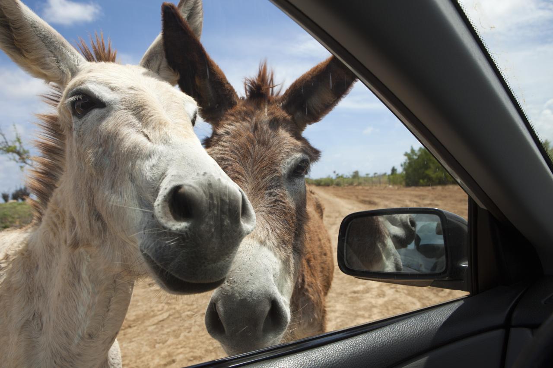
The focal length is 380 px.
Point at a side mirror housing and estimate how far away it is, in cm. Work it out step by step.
Pixel: (405, 247)
Edges: (338, 241), (466, 252)
Span in the image = √((466 − 338)² + (252 − 241)²) = 128 px
Actual span ≈ 20.7 cm
Depth = focal length × actual span ÷ span in the image = 380 × 20.7 ÷ 128 = 61.5 cm
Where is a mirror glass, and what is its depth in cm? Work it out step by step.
Pixel: (396, 243)
Edges: (345, 242), (444, 245)
Span in the image = √((444 − 345)² + (245 − 242)²) = 99 px
Actual span ≈ 16.2 cm
Depth = focal length × actual span ÷ span in the image = 380 × 16.2 ÷ 99 = 62.2 cm
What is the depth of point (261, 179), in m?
0.527
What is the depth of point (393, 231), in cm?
64.6
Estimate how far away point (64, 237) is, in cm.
50.4
